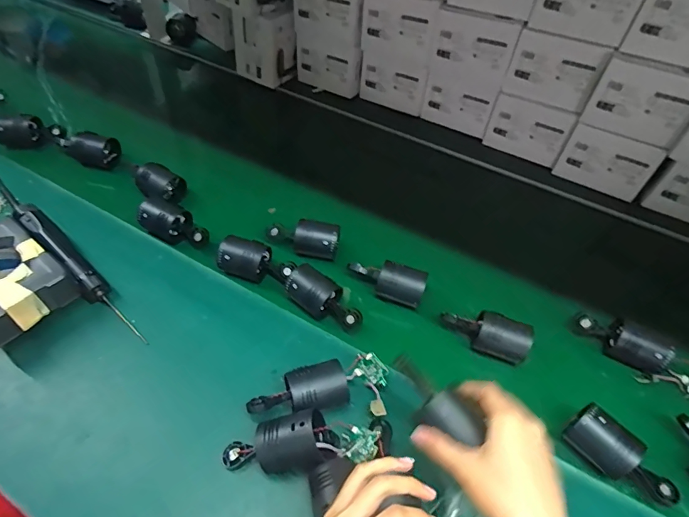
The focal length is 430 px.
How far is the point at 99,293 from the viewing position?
1.904 ft

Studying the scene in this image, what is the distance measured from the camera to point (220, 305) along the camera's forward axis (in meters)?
0.63

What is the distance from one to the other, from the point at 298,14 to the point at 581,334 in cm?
82.3

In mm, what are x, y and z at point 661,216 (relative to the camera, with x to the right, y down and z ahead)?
(605, -80, 852)

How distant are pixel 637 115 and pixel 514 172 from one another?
0.25 m

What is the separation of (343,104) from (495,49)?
0.35 metres

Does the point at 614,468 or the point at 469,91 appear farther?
the point at 469,91

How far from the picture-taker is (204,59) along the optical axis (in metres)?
1.18

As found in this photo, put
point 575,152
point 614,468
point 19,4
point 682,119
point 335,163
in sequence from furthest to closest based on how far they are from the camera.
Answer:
point 19,4, point 335,163, point 575,152, point 682,119, point 614,468

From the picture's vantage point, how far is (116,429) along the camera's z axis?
521 mm

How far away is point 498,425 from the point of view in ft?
1.17

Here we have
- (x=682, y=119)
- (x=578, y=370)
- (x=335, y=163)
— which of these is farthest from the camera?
(x=335, y=163)

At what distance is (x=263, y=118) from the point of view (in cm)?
112.2

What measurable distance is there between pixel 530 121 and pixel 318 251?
0.51m

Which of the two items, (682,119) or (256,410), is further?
(682,119)

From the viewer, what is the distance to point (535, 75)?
80.7 centimetres

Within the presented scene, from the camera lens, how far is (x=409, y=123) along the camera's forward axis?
994mm

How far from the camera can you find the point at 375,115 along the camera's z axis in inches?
39.89

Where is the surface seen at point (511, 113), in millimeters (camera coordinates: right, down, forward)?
(329, -286, 867)

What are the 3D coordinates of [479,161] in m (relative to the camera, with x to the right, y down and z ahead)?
(0.301, -0.217, 0.980)

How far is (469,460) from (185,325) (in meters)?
0.42

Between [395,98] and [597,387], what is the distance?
0.69 meters

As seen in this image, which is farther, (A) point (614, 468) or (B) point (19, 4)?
(B) point (19, 4)
